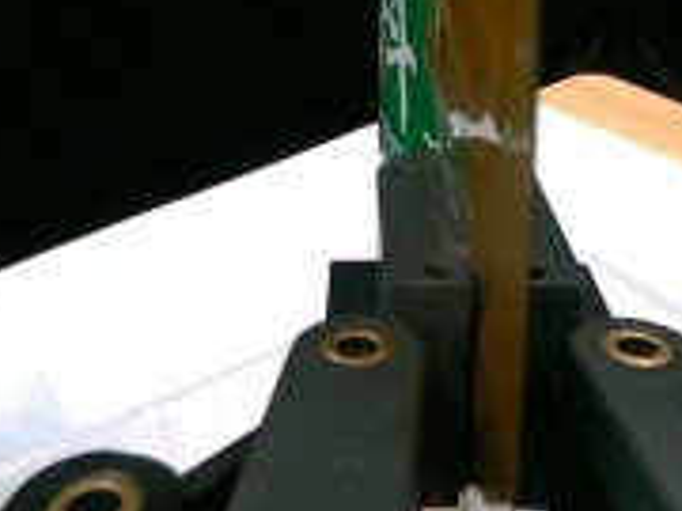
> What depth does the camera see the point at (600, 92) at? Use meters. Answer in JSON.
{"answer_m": 0.577}
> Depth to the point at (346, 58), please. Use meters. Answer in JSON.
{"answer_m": 1.204}
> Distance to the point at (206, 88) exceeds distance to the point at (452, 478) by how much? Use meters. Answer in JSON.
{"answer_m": 1.036}
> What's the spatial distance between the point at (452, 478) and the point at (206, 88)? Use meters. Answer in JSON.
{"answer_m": 1.084}
